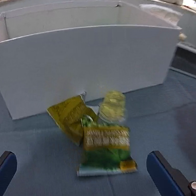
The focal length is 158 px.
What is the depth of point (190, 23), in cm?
49.3
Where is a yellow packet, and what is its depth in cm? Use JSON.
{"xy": [69, 118], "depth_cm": 19.2}
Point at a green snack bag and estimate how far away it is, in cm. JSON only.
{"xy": [106, 150], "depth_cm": 17.0}
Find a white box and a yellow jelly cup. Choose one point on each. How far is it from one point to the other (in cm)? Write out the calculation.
White box: pixel (80, 62), depth ≈ 18.8 cm
Yellow jelly cup: pixel (113, 105), depth ≈ 21.6 cm
Gap across the image ≈ 6.8 cm
Depth gap = 21.6 - 18.8 = 2.8 cm
Straight-line distance = √(gap across the image² + depth gap²) = √(6.8² + 2.8²) = 7.4 cm
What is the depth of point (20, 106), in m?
0.20
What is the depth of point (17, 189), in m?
0.15
